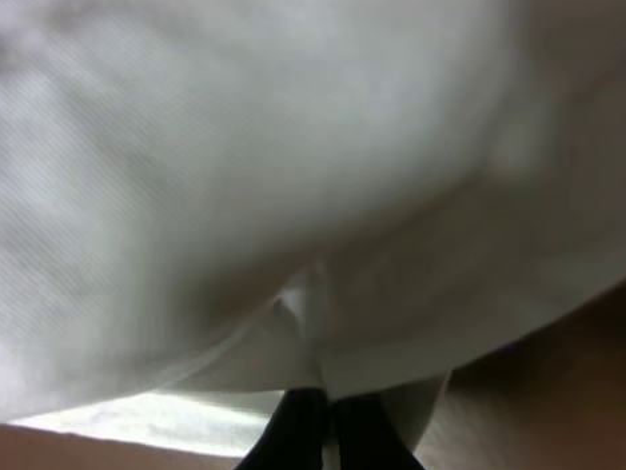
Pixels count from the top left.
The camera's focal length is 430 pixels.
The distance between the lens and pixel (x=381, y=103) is 4.1 in.
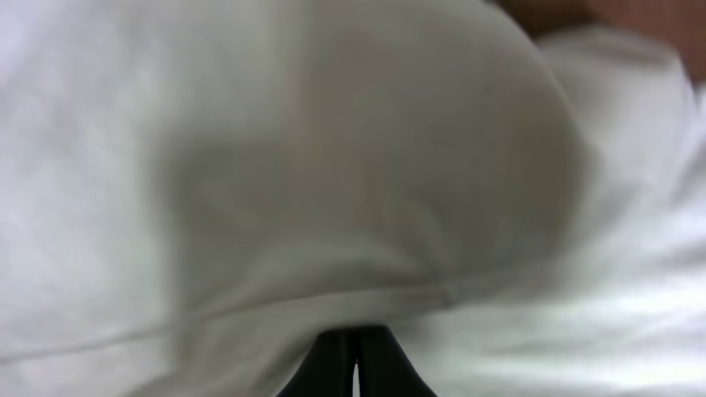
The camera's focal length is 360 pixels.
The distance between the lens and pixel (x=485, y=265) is 4.5 in.
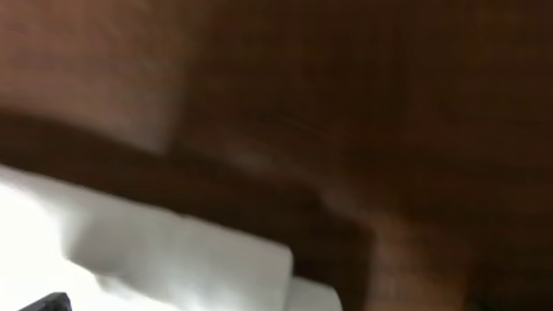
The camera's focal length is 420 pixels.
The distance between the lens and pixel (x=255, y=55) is 3.7 in.
